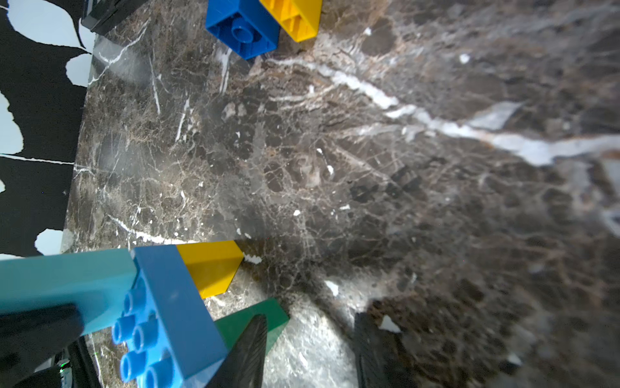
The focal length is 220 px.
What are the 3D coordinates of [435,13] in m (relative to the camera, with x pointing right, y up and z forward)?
(0.054, 0.072, 0.090)

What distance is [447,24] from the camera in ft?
0.287

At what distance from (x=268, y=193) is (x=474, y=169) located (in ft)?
0.335

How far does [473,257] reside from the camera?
0.078m

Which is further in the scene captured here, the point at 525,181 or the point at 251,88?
the point at 251,88

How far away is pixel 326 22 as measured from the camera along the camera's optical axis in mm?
121

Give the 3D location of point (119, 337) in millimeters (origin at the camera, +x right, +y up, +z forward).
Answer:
(-79, -54, 92)

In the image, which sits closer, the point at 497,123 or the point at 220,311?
the point at 497,123

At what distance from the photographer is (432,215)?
0.086 meters

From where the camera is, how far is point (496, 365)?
0.072m

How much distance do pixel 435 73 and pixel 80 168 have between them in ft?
1.924

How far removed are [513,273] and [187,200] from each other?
0.210 meters

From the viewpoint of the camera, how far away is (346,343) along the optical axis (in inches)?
3.98

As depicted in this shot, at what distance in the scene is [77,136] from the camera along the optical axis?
0.481m

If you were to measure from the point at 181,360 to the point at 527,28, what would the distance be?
0.525 feet

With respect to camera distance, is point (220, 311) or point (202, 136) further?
point (202, 136)

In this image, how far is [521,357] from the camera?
0.069 meters

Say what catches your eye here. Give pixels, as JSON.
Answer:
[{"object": "green brick", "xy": [268, 308]}]
